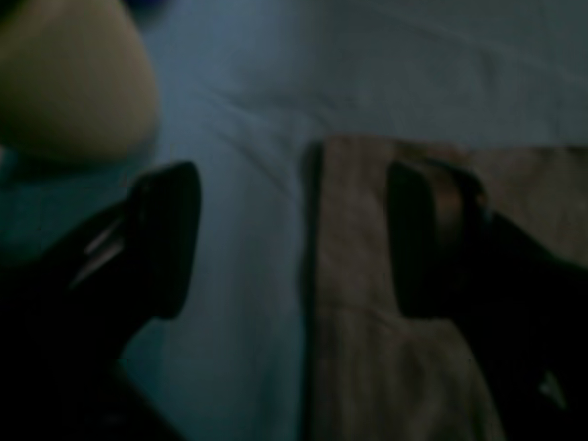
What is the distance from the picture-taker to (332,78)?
19.9cm

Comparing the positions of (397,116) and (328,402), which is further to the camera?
(397,116)

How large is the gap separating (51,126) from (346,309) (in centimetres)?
14.9

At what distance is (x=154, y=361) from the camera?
0.558 feet

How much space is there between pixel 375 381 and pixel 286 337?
43mm

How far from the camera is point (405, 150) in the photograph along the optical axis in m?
0.18

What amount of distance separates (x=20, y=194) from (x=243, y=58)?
0.14 metres

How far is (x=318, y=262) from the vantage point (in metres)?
0.17

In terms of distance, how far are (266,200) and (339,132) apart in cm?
5.2

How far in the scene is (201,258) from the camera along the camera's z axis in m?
0.18

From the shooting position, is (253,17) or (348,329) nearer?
(348,329)

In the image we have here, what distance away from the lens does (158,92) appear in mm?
211

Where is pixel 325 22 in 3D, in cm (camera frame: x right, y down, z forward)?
(1.8, -11.5, 21.0)

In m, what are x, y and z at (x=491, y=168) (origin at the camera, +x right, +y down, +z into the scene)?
(0.097, -0.026, 0.175)

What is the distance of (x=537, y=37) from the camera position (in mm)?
191

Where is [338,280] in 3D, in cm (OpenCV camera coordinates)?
(2.1, 2.8, 17.0)

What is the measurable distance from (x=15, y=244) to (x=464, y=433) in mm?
234

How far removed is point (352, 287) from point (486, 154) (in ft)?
0.31

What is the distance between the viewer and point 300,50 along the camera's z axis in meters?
0.21

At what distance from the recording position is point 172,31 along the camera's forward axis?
0.22 metres

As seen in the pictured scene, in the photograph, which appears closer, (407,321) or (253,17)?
(407,321)
